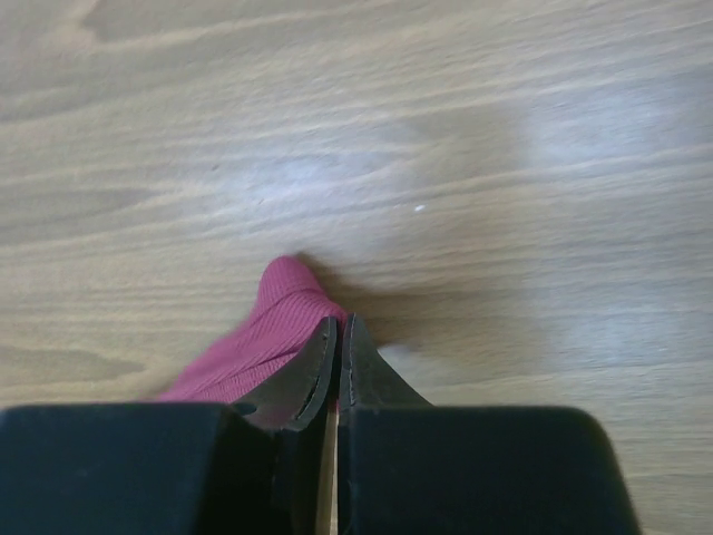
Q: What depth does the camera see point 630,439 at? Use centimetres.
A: It's roughly 16.1 centimetres from the lens.
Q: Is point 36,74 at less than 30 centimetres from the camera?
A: yes
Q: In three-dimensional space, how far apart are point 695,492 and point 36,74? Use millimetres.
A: About 315 millimetres apart.
